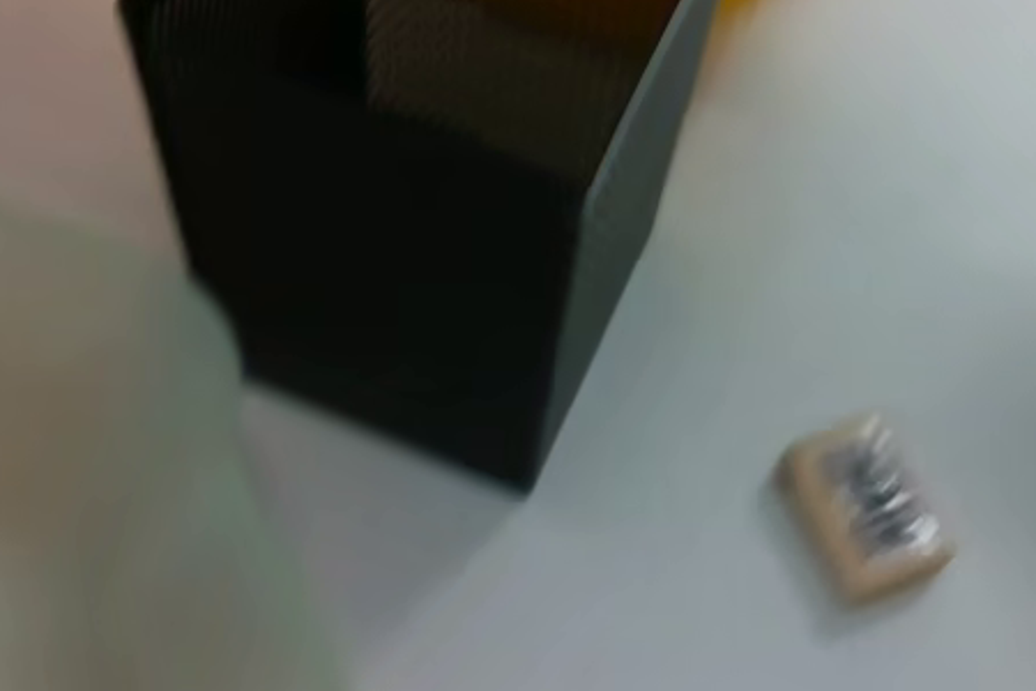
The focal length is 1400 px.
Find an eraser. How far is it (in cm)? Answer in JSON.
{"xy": [871, 507], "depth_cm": 27.5}
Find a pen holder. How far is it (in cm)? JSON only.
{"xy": [420, 180], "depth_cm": 20.0}
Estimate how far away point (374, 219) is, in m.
0.213
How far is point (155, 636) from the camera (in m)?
0.228
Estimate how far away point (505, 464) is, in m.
0.269
